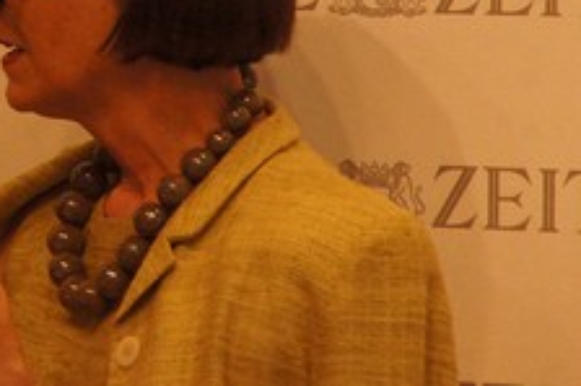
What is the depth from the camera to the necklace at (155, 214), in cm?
708.0
